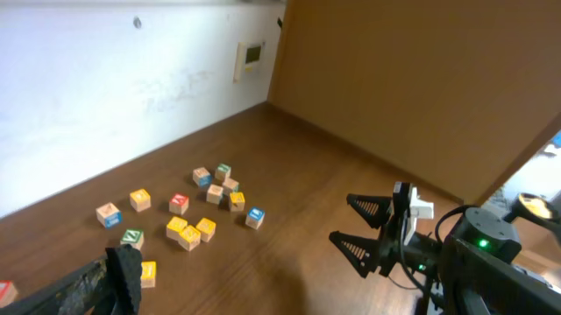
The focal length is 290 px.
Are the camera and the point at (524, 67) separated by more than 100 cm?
No
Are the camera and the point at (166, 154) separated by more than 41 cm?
Yes
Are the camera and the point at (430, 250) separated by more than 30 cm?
Yes
